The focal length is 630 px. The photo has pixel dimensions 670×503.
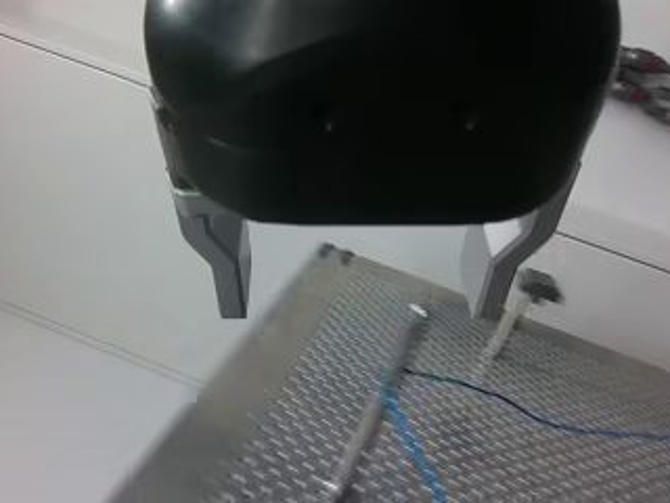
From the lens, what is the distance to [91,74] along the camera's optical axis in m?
1.39

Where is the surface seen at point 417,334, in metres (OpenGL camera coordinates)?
(0.051, -0.052, -0.397)

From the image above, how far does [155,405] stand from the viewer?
4.894 ft

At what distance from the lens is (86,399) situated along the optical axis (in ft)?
4.70

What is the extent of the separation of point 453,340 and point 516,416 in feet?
0.43

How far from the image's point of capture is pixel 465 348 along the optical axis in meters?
0.73

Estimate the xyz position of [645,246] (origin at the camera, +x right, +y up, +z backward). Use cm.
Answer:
(63.4, 1.0, -132.8)

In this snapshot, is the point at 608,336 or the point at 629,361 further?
the point at 608,336

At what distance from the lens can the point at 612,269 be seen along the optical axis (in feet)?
4.16

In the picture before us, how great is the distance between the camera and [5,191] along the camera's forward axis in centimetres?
152.9

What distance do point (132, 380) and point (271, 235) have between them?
1.708ft

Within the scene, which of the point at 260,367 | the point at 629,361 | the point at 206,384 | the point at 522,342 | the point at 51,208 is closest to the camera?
the point at 206,384

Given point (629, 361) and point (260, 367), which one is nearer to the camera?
point (260, 367)

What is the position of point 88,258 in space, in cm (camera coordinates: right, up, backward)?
(-60.0, -1.8, -153.5)

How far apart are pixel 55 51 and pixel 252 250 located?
60.9cm

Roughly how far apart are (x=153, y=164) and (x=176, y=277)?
0.27 meters

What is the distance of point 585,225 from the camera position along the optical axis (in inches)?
52.97

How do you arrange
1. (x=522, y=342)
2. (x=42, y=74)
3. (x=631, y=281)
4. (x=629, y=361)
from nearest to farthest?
1. (x=522, y=342)
2. (x=629, y=361)
3. (x=631, y=281)
4. (x=42, y=74)

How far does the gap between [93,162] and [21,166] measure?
19.4 centimetres

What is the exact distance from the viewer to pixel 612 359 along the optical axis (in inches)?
33.04

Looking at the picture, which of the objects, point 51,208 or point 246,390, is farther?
point 51,208

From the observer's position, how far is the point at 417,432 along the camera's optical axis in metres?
0.55

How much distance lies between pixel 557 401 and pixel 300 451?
0.34m
